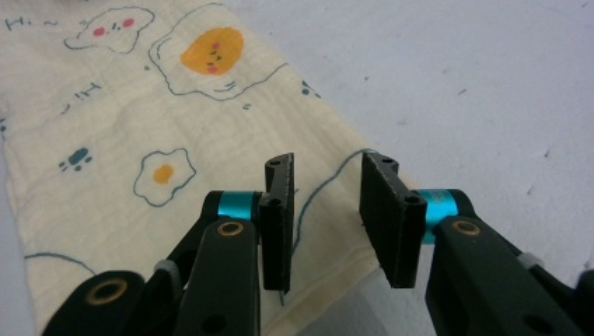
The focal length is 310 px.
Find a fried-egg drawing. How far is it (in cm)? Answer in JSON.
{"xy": [210, 59], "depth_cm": 17.4}
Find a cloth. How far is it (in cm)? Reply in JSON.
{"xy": [156, 101], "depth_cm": 16.7}
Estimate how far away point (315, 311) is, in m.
0.10
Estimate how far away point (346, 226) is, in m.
0.11
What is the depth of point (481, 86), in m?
0.14
